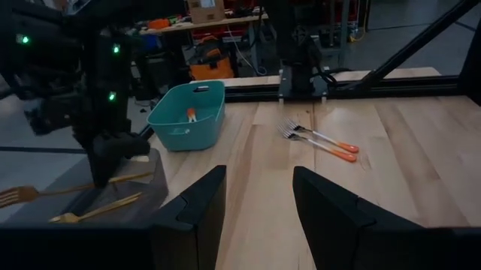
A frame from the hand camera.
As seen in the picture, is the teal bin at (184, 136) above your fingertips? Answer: yes
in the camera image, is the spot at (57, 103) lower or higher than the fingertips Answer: higher
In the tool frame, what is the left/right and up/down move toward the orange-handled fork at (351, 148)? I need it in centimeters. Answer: right: 19 cm, down: 12 cm
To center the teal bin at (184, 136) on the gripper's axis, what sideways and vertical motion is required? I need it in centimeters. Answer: left: 13 cm, down: 11 cm
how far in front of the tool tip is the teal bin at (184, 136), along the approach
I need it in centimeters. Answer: ~36 cm
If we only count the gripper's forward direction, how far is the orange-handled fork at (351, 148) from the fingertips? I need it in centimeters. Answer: ~32 cm
